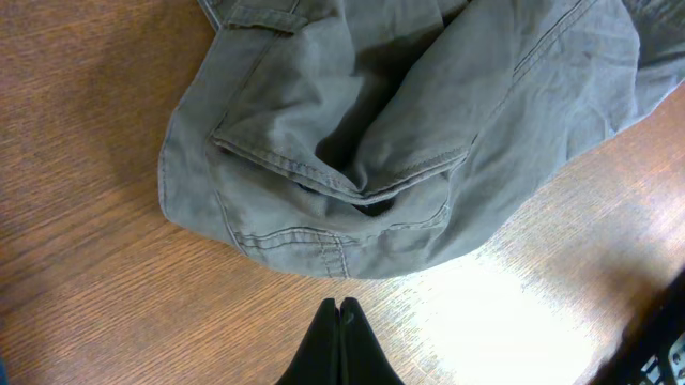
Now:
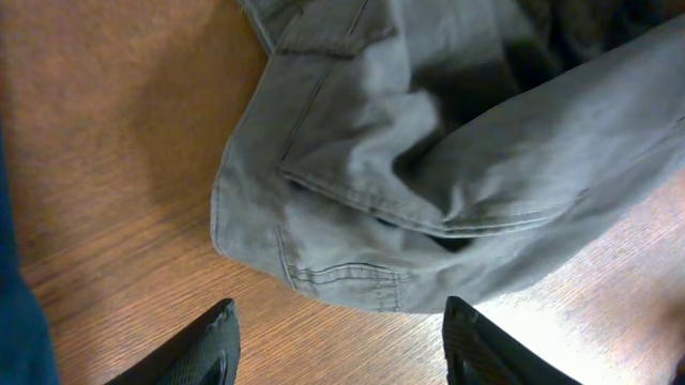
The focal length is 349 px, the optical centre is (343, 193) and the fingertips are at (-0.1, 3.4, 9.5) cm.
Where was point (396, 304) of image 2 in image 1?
[342, 268]
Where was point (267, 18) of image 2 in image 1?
[216, 3]
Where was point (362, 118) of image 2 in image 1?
[292, 93]
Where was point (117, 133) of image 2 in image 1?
[60, 118]
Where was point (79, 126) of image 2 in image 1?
[17, 111]
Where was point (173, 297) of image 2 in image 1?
[127, 284]
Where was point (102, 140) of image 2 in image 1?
[44, 125]
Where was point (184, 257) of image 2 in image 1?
[137, 243]
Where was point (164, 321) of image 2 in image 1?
[118, 308]
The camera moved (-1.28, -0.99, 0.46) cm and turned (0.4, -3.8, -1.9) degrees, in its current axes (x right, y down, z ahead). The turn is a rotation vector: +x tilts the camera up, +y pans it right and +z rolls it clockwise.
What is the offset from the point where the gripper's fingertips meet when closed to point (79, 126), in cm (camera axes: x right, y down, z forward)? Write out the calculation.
Same point in image 1: (17, 111)
Lens distortion: small
Without the rotation = (17, 111) rotated by (-0.4, 3.8, 1.9) degrees = (61, 108)
Disparity in x = 61 - 79 = -18 px
Pixels from centre = 61 - 343 = -282 px
Depth = (focal length × move right - pixels from centre × move ahead) / disparity = (349 × (-1.28) - (-282) × 0.46) / (-18) = (-446.72 - (-129.72)) / (-18) = -317 / (-18) = 17.6 cm
Right of the camera ≈ -13.5 cm
Down from the camera ≈ -3.4 cm
From the fingertips = (right, down, depth) - fingertips = (-13.5, -3.4, 17.6) - (-0.1, 3.4, 9.5) = (-13.4, -6.8, 8.1) cm
Between the fingers? no
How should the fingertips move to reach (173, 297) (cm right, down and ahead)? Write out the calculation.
Same point in image 1: (127, 284)
Lens distortion: small
Without the rotation = (127, 284) rotated by (-0.4, 3.8, 1.9) degrees = (155, 277)
Disparity in y = 277 - 297 = -20 px
Pixels from centre = 277 - 193 = 84 px
Depth = (focal length × move down - pixels from centre × move ahead) / disparity = (349 × (-0.99) - 84 × 0.46) / (-20) = (-345.51 - 38.64) / (-20) = -384.15 / (-20) = 19.2 cm
Right of the camera = (x - centre x) × depth / focal length = (173 - 343) × 19.2 / 349 = -9.4 cm
Down from the camera = (y - centre y) × depth / focal length = (297 - 193) × 19.2 / 349 = 5.7 cm
From the fingertips = (right, down, depth) - fingertips = (-9.4, 5.7, 19.2) - (-0.1, 3.4, 9.5) = (-9.3, 2.3, 9.7) cm
Between the fingers? no
